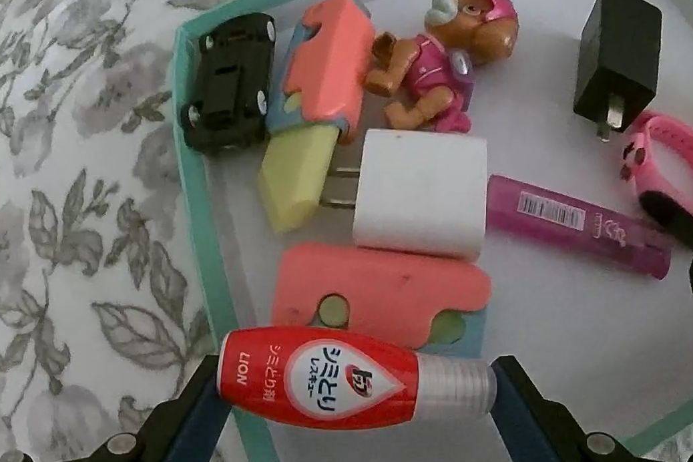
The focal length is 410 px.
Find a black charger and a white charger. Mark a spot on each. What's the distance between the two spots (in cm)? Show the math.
Black charger: at (618, 52), depth: about 11.9 cm
White charger: at (418, 192), depth: about 12.9 cm
Difference in the image plane: about 9.8 cm
Depth difference = 12.9 - 11.9 = 1.0 cm
Distance = sqrt(difference in the image plane^2 + depth difference^2) = sqrt(9.8^2 + 1.0^2) = 9.9 cm
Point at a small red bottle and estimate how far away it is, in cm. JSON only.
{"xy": [319, 376], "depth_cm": 10.0}
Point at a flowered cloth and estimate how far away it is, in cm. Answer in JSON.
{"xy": [25, 130], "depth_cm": 21.1}
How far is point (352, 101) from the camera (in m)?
0.140
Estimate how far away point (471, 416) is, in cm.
10.4
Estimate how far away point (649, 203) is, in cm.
13.1
